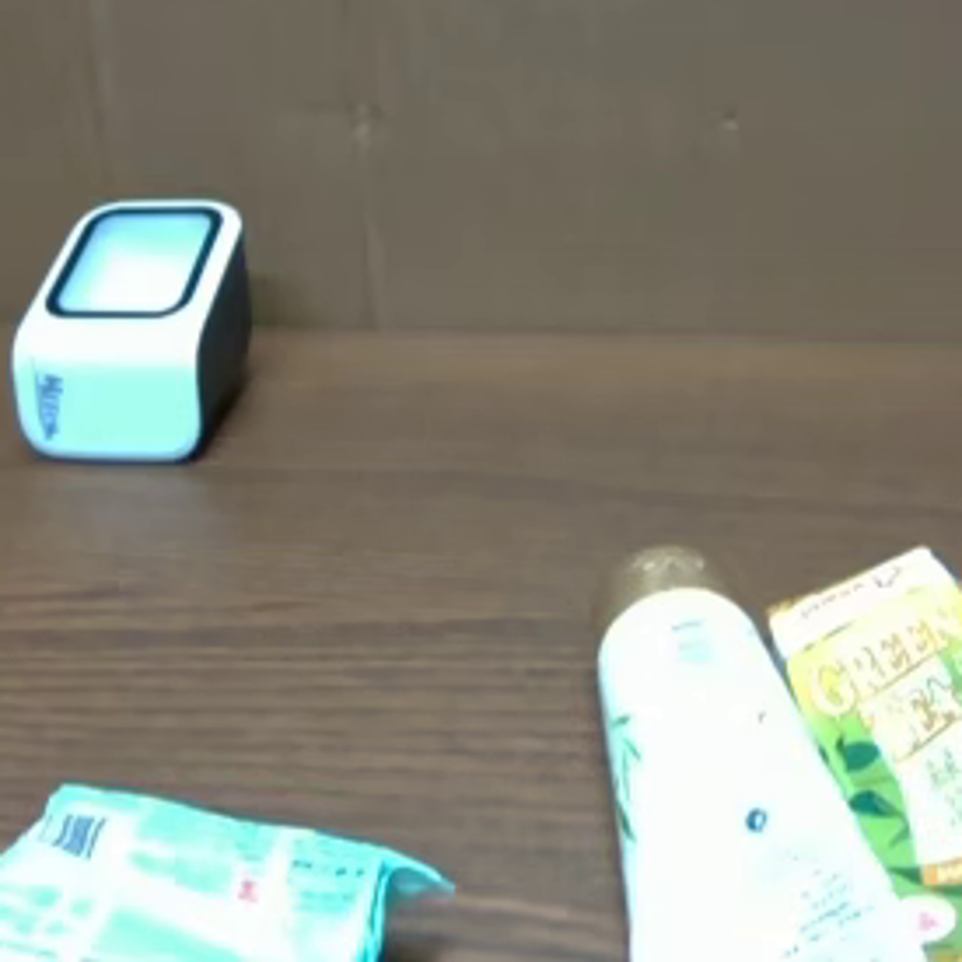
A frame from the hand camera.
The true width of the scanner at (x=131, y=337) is 11 centimetres.
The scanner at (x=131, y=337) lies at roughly 51 centimetres from the camera.
